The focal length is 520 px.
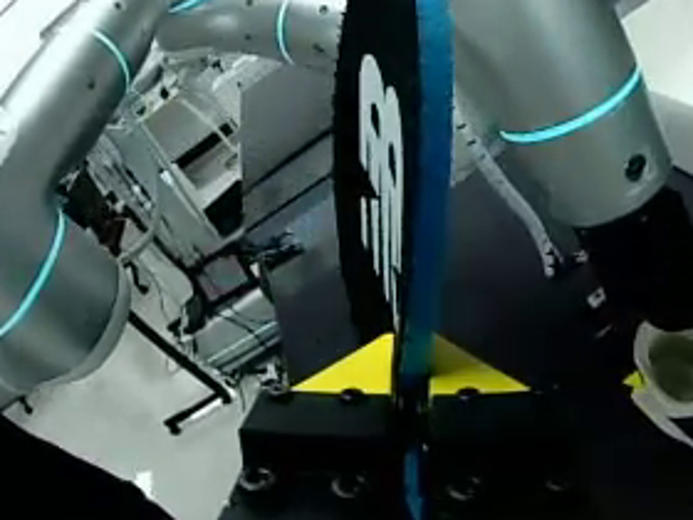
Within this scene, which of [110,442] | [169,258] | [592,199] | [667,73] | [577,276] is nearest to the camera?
[592,199]

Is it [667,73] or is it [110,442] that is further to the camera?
[110,442]

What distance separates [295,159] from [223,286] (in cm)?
75.0

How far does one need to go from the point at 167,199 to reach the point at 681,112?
1942mm

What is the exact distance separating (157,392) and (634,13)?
261.9cm

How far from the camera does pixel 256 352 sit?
211.8cm

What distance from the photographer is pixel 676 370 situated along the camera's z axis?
43.6cm

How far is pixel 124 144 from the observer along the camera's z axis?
1.918 meters

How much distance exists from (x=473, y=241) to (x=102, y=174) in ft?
5.359

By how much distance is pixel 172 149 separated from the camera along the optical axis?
4393mm

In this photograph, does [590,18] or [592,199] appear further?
[592,199]

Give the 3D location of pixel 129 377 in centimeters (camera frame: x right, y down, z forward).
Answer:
(-125.6, 72.8, 280.9)

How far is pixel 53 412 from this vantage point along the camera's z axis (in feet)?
10.083

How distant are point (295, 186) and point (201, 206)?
0.970 m

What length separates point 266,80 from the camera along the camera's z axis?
2.411 m

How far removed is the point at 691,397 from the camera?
41.3cm

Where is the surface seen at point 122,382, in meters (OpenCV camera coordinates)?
(-1.313, 0.768, 2.822)

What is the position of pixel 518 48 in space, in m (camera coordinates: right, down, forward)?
(0.087, -0.106, 0.238)

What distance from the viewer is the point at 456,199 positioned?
0.914 metres

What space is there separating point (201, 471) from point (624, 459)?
1.875 metres

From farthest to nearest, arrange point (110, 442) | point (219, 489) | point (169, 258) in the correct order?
point (110, 442)
point (169, 258)
point (219, 489)

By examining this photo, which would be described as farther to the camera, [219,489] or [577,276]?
[219,489]

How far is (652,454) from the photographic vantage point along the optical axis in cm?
43.5
